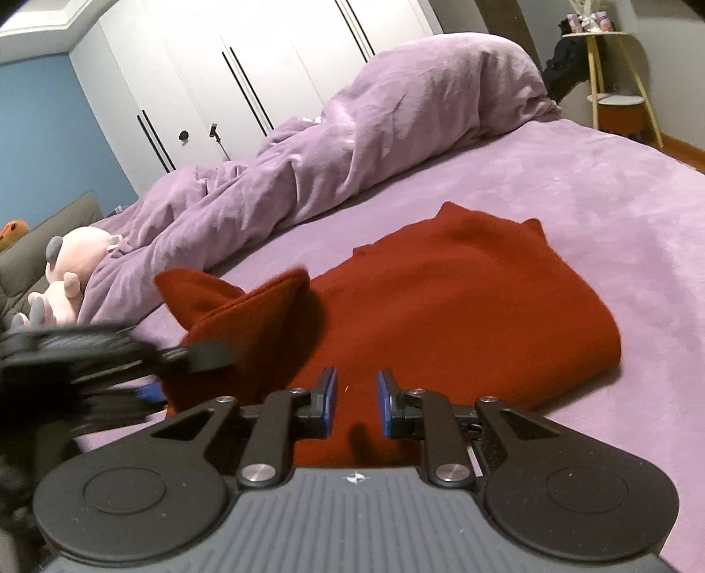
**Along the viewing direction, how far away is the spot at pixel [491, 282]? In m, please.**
Somewhere near 0.225 m.

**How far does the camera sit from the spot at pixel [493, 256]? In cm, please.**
Around 24.8 cm.

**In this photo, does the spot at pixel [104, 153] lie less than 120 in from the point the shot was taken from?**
Yes

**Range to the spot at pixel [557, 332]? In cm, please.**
16.2 cm or so.

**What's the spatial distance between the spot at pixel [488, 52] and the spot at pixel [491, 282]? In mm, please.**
Roughly 508 mm.

